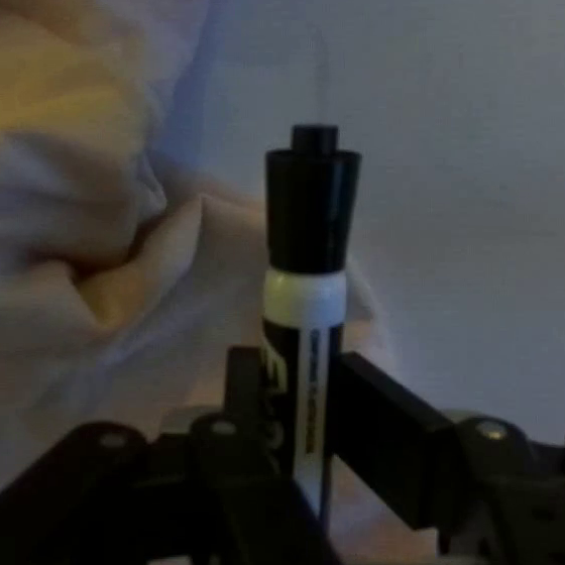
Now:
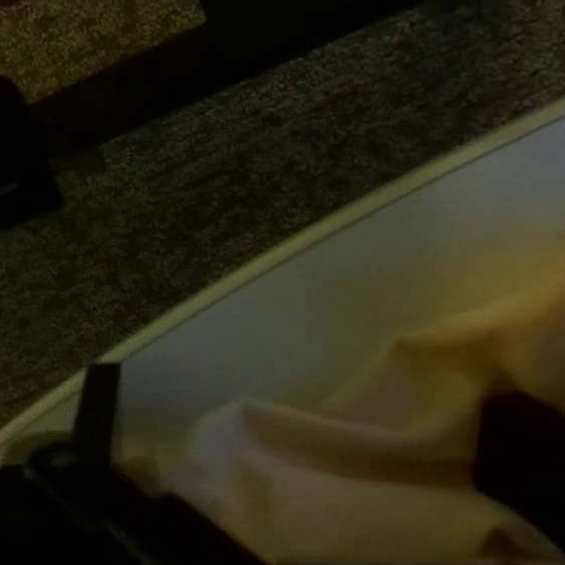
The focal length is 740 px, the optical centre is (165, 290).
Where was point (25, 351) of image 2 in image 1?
out of view
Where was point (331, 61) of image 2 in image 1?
out of view
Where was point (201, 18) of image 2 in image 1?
out of view
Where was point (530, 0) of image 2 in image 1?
out of view
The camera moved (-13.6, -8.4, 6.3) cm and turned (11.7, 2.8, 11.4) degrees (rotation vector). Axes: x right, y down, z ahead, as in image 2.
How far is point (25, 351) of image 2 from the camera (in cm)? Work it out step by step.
Same point in image 1: out of view, so can't triangulate
Depth ~ 94.8 cm
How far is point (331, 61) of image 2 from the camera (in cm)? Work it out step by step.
Same point in image 1: out of view, so can't triangulate
Depth ~ 83.2 cm
